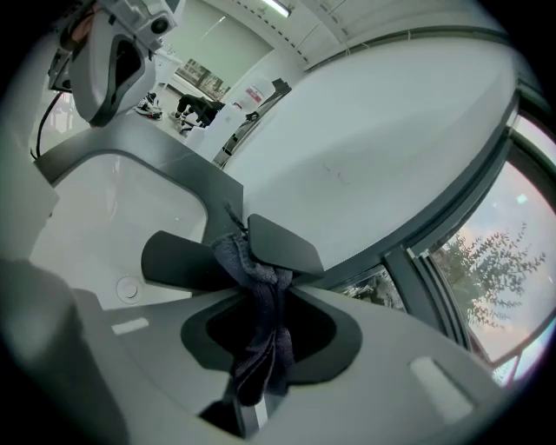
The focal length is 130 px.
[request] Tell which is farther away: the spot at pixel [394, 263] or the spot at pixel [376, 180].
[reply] The spot at pixel [394, 263] is farther.
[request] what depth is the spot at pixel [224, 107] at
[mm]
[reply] I'd estimate 1119 mm.
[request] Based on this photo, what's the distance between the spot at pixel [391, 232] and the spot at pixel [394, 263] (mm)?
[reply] I'd say 104 mm.
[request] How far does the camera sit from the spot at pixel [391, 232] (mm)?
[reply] It's 297 mm away.
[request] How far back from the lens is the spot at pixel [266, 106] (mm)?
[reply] Maybe 2375 mm.
